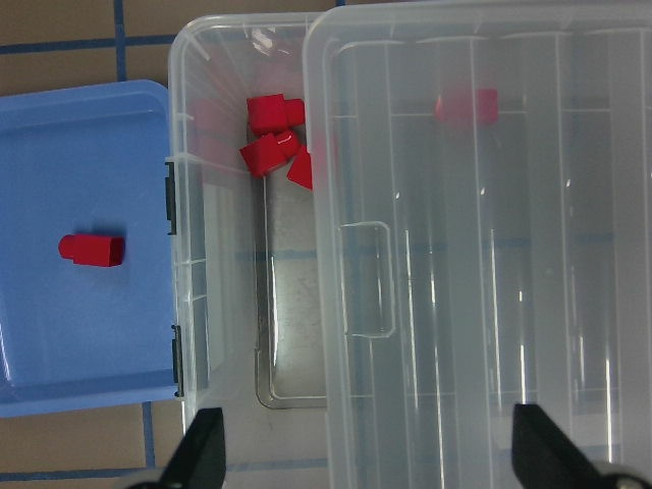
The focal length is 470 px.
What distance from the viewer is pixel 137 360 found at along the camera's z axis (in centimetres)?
52.4

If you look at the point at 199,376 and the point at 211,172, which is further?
the point at 211,172

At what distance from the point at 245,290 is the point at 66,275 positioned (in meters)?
0.209

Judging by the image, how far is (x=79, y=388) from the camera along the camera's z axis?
0.513 m

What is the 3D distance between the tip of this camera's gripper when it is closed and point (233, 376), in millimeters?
304

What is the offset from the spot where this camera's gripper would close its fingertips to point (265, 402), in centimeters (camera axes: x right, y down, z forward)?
(-8.3, 11.6, 36.3)

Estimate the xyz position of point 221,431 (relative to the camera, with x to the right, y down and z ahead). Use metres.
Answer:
(-0.032, 0.056, 0.143)

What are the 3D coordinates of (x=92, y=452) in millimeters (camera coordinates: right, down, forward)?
(-267, 233, 531)

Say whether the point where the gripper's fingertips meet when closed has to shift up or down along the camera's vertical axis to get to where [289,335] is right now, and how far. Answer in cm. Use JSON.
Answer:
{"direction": "down", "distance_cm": 4.1}

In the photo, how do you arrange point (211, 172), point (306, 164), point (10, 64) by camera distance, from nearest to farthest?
point (211, 172) → point (306, 164) → point (10, 64)

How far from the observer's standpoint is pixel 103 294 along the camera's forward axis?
1.707 feet

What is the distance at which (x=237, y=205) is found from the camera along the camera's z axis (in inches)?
18.05

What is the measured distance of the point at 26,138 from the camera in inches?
20.14

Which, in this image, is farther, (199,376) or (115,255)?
(115,255)

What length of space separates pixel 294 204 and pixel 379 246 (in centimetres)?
10.2

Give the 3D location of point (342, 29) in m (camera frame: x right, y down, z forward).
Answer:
(0.010, -0.159, 0.345)

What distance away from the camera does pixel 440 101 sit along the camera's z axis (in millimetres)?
498

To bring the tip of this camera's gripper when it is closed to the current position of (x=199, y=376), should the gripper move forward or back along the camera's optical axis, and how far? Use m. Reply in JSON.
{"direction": "forward", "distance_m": 0.196}

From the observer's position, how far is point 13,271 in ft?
1.704

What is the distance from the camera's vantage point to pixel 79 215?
51.6 centimetres

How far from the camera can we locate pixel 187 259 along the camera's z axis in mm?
346

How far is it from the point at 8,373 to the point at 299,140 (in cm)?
41.3

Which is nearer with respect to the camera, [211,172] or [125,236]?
[211,172]

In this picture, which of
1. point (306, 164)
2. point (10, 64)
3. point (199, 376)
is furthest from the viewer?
point (10, 64)

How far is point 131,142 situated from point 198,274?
0.766 feet

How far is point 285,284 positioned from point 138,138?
0.225 meters

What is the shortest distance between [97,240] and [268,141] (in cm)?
20.6
